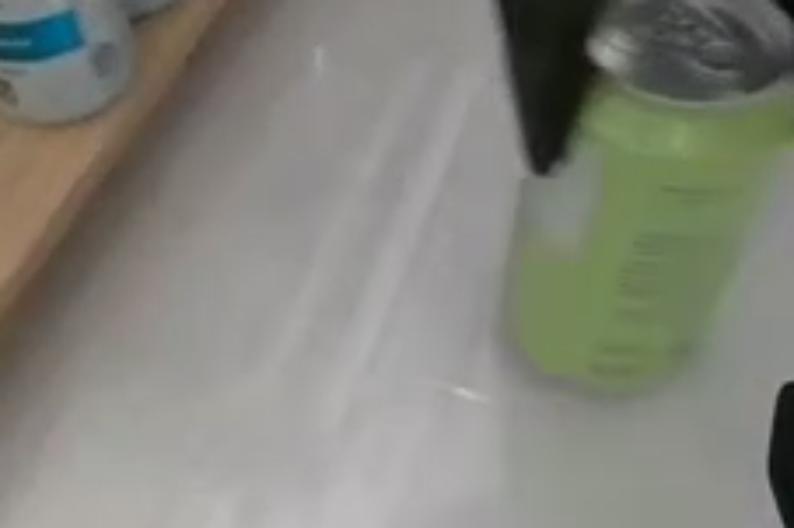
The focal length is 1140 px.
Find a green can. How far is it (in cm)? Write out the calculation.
Position in the image: (634, 222)
Endpoints: (572, 147), (748, 224)
Size in pixels = √((748 - 572)² + (224 - 147)²) = 192 px
Actual size ≈ 4.8 cm
Distance from the camera = focal length · actual size / size in pixels = 1140 · 4.8 / 192 = 28.5 cm
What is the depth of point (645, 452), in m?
0.341
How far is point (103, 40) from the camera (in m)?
0.382
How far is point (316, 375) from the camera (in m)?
0.373
